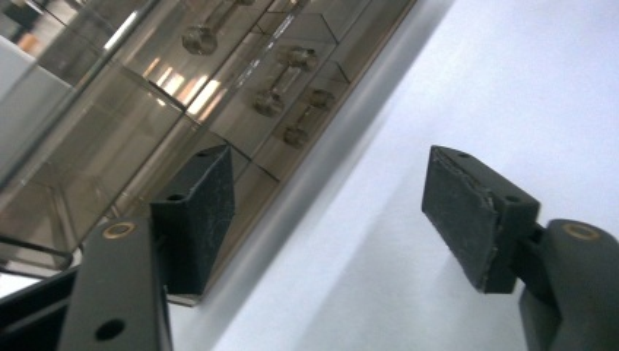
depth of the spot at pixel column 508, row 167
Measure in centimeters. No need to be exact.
13 centimetres

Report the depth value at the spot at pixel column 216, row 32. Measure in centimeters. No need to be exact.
12 centimetres

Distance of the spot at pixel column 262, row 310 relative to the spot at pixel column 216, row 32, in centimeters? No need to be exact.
13 centimetres

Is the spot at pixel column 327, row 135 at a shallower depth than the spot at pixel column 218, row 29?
No

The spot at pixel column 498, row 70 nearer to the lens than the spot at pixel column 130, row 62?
No

